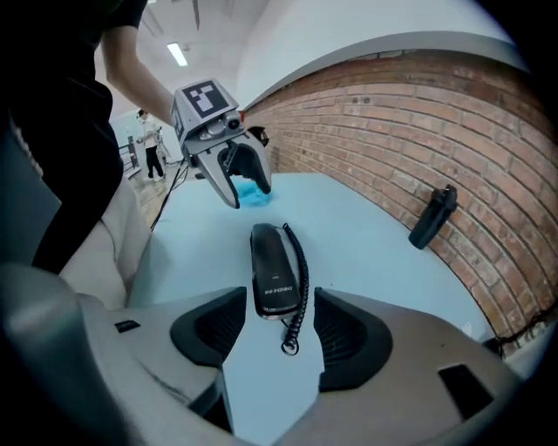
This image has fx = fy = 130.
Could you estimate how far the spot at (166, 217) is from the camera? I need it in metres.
0.32 metres
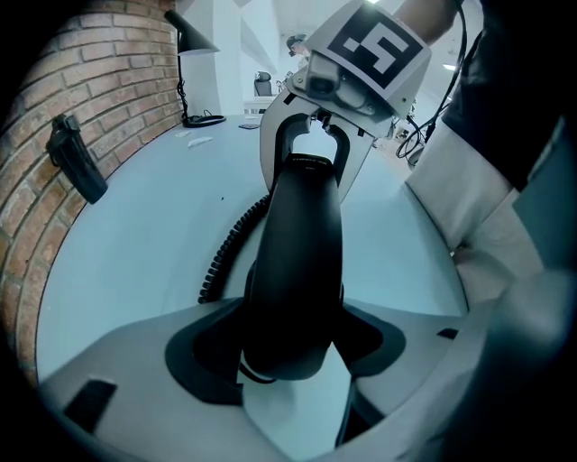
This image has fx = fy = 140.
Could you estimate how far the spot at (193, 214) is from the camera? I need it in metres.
0.15 metres
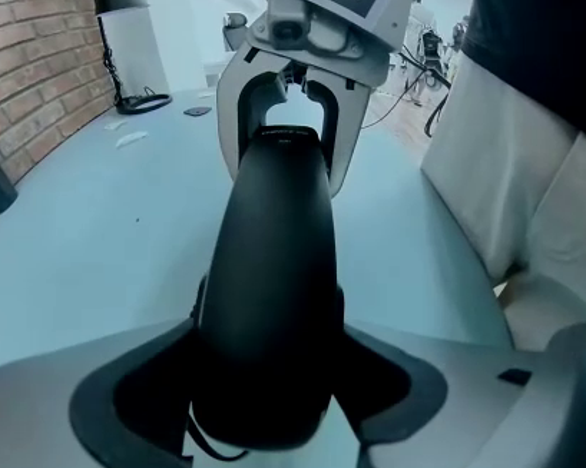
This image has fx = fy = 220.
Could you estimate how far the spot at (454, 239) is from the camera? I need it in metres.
0.22 metres
